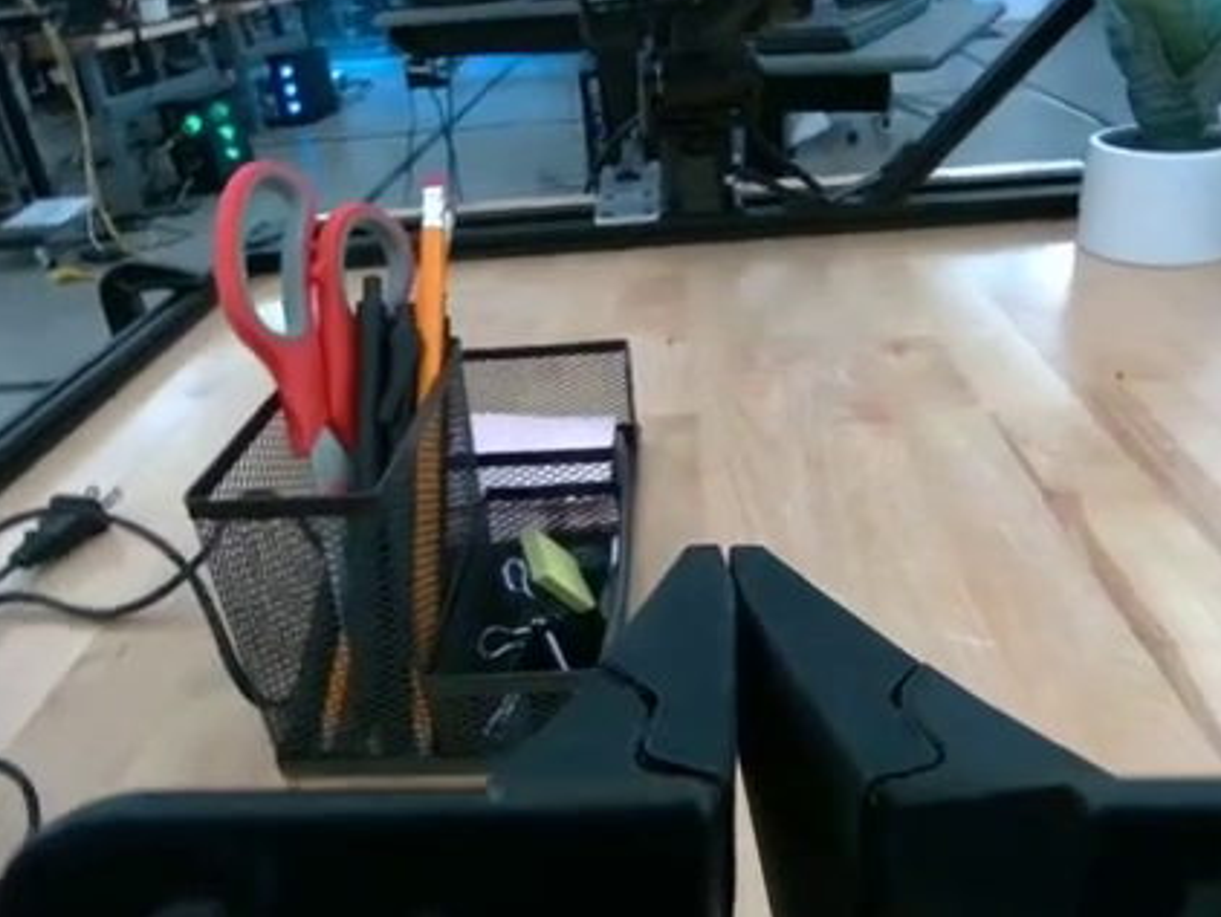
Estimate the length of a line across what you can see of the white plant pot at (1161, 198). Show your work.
Real size ≈ 7.1 cm
Edge pixels: (1164, 265), (1167, 152)
Size in the image = √((1167 - 1164)² + (265 - 152)²) = 113 px
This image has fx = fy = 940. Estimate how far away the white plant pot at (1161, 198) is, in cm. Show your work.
Depth = focal length × real size / size in the image = 940 × 7.1 / 113 = 59.1 cm
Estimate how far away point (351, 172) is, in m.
4.052
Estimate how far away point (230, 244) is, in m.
0.280
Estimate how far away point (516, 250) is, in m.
0.729
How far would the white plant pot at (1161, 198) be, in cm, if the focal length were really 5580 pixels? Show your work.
Depth = focal length × real size / size in the image = 5580 × 7.1 / 113 = 350.6 cm
